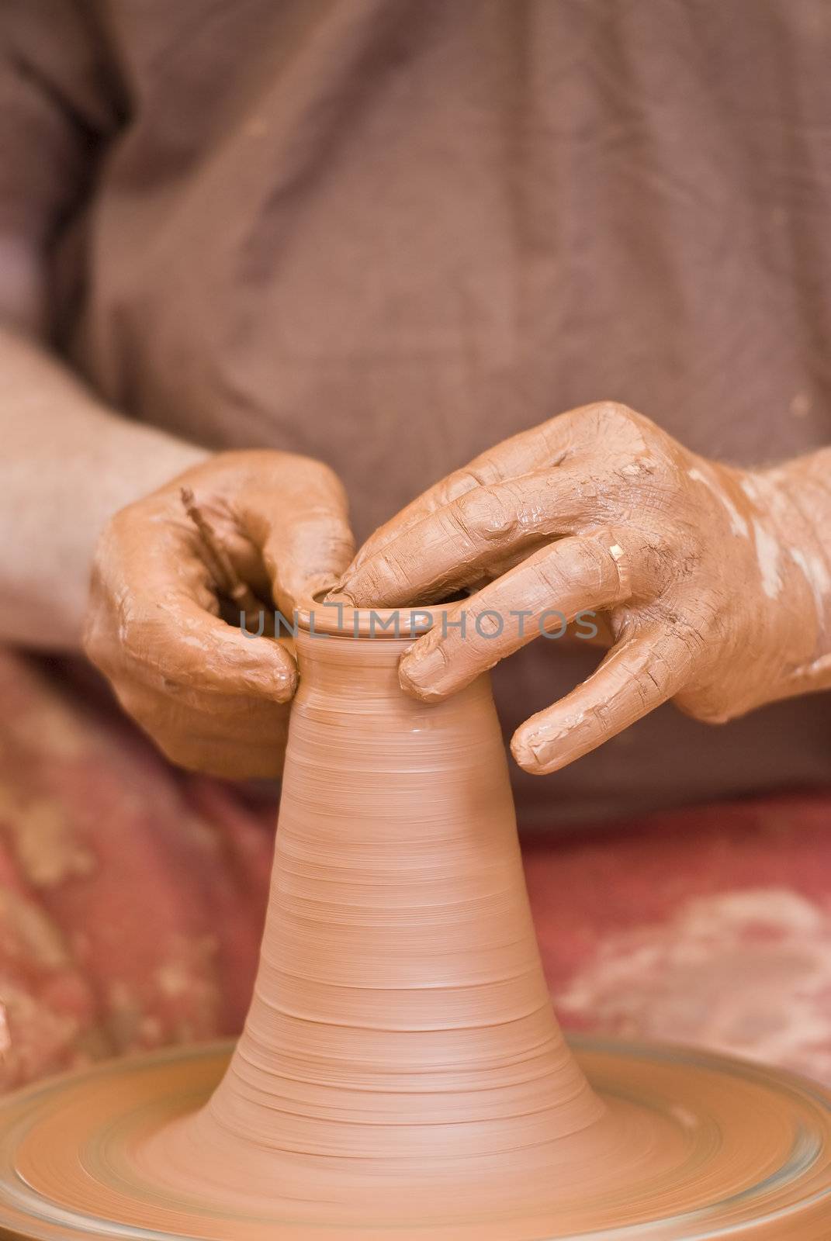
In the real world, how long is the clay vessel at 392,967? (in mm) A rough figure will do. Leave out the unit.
185

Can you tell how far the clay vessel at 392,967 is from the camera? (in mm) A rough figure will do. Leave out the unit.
651

